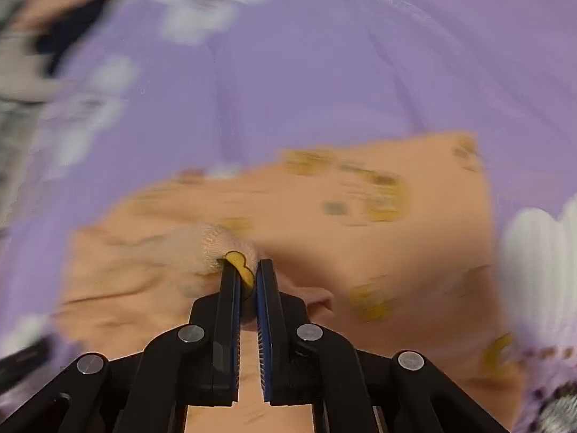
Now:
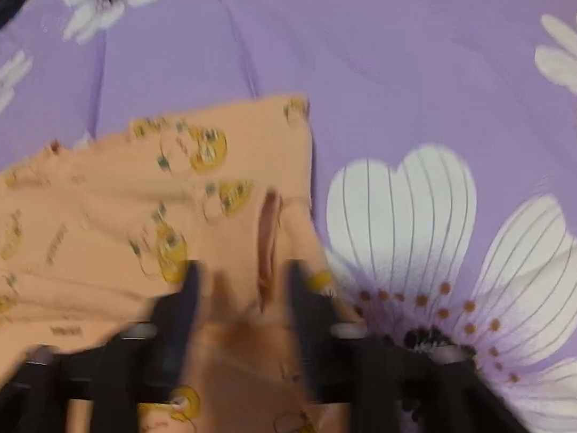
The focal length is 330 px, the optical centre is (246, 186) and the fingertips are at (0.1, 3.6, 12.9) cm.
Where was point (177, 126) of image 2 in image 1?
[346, 166]
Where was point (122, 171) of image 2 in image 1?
[291, 216]
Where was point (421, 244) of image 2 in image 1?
[574, 300]
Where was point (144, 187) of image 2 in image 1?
[317, 233]
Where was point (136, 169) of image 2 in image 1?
[306, 213]
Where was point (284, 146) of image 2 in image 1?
[468, 196]
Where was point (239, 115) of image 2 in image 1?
[411, 155]
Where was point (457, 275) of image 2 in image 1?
out of view
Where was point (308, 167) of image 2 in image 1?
[494, 222]
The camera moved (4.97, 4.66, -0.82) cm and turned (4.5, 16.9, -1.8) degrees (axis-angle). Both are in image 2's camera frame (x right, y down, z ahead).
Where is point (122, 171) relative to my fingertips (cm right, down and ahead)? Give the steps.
Same point in image 1: (291, 216)
Lens distortion: small
Corrected for the turn = (291, 216) rotated by (-4.5, -16.9, 1.8) degrees = (191, 243)
Disparity in y = 243 - 171 = 72 px
Pixels from centre = 243 - 186 = 57 px
Depth = (focal length × move down - pixels from centre × move ahead) / disparity = (330 × 4.66 - 57 × (-0.82)) / 72 = (1537.8 - (-46.74)) / 72 = 1584.54 / 72 = 22.0 cm
Right of the camera ≈ -8.8 cm
Down from the camera ≈ -1.1 cm
Offset = (right, down, depth) - fingertips = (-8.8, -1.1, 22.0) - (0.1, 3.6, 12.9) = (-8.9, -4.7, 9.1) cm
Between the fingers? no
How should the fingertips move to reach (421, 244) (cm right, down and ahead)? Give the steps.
Same point in image 1: (574, 300)
Lens distortion: too large to triangulate
Depth ≈ 15.2 cm
Right of the camera ≈ 9.1 cm
Down from the camera ≈ 3.0 cm
Offset = (right, down, depth) - fingertips = (9.1, 3.0, 15.2) - (0.1, 3.6, 12.9) = (9.0, -0.6, 2.3) cm
Between the fingers? no
